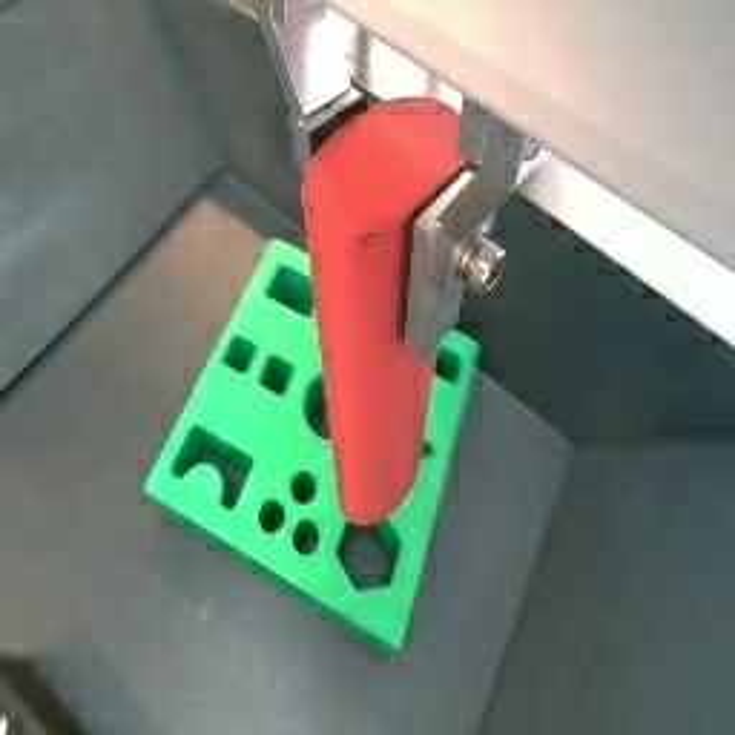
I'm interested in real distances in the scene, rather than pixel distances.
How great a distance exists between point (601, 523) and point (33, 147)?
0.606m

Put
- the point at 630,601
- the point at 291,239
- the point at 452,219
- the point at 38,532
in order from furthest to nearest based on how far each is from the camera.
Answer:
the point at 291,239
the point at 38,532
the point at 630,601
the point at 452,219

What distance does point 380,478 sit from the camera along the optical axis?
198mm

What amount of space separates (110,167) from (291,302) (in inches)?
8.95

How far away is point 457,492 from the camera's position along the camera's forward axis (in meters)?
0.441

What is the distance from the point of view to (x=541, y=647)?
14.60 inches

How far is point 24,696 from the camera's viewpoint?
0.313m

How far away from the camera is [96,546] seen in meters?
0.395

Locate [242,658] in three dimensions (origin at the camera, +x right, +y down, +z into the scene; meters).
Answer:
(-0.098, 0.183, 0.372)

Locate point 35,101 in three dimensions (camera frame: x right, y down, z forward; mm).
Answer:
(-314, -194, 432)

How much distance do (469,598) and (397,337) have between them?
321mm

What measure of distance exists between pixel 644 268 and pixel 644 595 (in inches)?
7.71

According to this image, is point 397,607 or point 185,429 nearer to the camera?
point 397,607

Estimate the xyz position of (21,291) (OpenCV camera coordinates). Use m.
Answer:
(-0.335, -0.057, 0.440)

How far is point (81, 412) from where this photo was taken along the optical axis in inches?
17.30

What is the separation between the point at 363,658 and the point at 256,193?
0.416 metres

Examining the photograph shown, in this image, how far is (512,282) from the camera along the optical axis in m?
0.431

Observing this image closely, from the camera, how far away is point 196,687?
0.362 meters

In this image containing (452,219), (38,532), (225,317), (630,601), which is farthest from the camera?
(225,317)

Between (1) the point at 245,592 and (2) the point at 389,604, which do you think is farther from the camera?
(1) the point at 245,592

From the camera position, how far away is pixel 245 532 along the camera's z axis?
1.187ft

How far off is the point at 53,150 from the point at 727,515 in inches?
25.81

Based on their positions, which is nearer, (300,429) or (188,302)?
(300,429)
